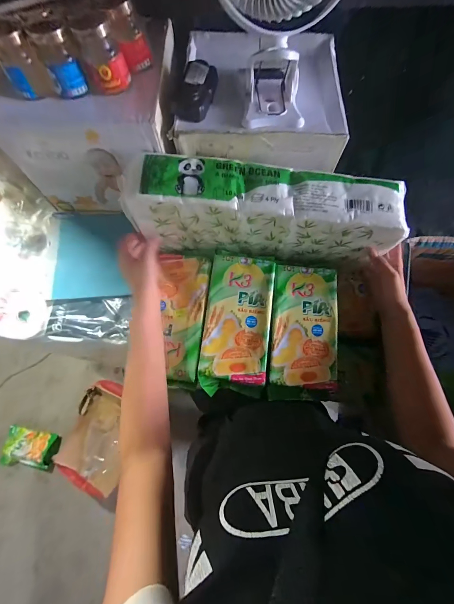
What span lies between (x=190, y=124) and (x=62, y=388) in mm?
1399

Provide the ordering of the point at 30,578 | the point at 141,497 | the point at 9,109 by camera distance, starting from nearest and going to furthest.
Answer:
the point at 141,497 < the point at 9,109 < the point at 30,578

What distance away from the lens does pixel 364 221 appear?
0.367 metres

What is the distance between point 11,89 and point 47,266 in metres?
0.266

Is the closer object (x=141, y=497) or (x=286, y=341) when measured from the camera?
(x=141, y=497)

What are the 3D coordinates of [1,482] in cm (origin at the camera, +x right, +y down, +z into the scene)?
(-103.4, 83.1, 121.0)

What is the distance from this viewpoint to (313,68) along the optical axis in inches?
16.73

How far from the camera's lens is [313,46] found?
1.432 ft

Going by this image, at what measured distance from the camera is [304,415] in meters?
0.436

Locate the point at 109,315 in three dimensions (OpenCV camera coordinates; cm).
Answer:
(-20.8, 2.3, 46.4)

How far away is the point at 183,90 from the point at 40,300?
0.421 metres

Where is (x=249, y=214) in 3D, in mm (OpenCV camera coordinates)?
(33, -127, 379)

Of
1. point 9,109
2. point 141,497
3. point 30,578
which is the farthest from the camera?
point 30,578

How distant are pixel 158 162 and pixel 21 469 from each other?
153.8 cm

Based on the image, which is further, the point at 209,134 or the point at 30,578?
the point at 30,578

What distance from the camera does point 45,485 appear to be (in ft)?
3.994

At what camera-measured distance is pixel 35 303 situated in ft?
1.583

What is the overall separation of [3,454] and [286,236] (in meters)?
1.611

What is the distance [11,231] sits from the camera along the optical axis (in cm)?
50.4

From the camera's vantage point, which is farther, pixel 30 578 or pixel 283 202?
pixel 30 578

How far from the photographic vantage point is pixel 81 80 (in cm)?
36.3

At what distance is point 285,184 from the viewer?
15.03 inches

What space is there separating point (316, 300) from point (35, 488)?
60.61 inches
